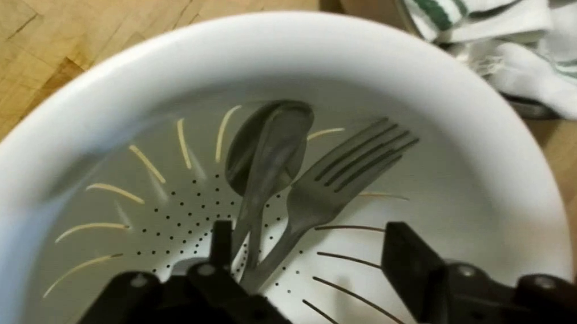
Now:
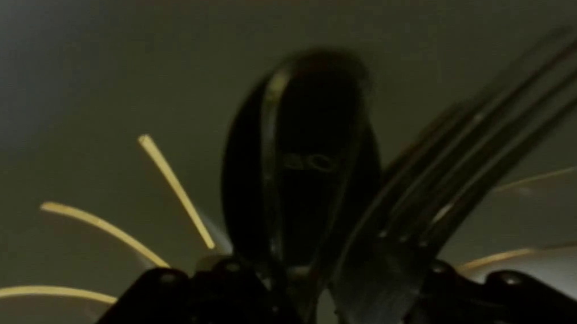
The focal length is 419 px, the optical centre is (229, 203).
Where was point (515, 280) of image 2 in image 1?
on the gripper
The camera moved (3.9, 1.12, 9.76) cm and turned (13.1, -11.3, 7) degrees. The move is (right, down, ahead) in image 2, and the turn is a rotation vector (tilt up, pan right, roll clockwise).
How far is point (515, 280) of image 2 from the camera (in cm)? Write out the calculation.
Match in image 1: it moves with the camera, so can't triangulate
Estimated depth ≈ 11.7 cm
